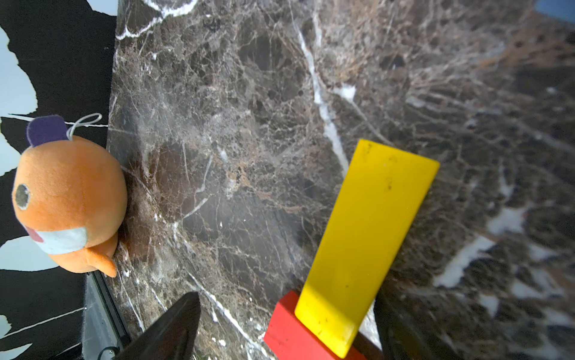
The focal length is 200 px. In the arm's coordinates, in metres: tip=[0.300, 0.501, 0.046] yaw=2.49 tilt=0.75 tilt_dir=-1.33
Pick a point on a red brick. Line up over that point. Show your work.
Red brick: at (286, 337)
Where the gripper would land: (299, 289)
Offset right in the picture ≈ -0.009 m
Offset up in the picture ≈ -0.027 m
Picture right, in the arm's axes = (cos(yaw), sin(yaw)) = (cos(2.49), sin(2.49)) = (-0.795, 0.606)
Picture up, in the arm's axes = (-sin(yaw), cos(yaw)) = (-0.606, -0.795)
Move = offset right × picture right + offset up × picture up = -0.009 × (-0.795, 0.606) + (-0.027) × (-0.606, -0.795) = (0.024, 0.016) m
New position = tip + move = (0.300, 0.501) + (0.024, 0.016) = (0.324, 0.517) m
Length of the move = √(0.024² + 0.016²) = 0.029 m
Lined up already (within 0.02 m)? 0.029 ≥ 0.02, so no
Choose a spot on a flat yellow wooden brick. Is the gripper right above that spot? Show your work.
Flat yellow wooden brick: at (370, 236)
Where the gripper would land: (299, 289)
Offset right in the picture ≈ 0.034 m
Offset up in the picture ≈ 0.031 m
Picture right, in the arm's axes = (cos(yaw), sin(yaw)) = (cos(2.49), sin(2.49)) = (-0.795, 0.606)
Picture up, in the arm's axes = (-sin(yaw), cos(yaw)) = (-0.606, -0.795)
Move = offset right × picture right + offset up × picture up = 0.034 × (-0.795, 0.606) + 0.031 × (-0.606, -0.795) = (-0.046, -0.004) m
New position = tip + move = (0.300, 0.501) + (-0.046, -0.004) = (0.254, 0.497) m
Length of the move = √((-0.046)² + (-0.004)²) = 0.046 m
Lined up (within 0.02 m)? 0.046 ≥ 0.02, so no
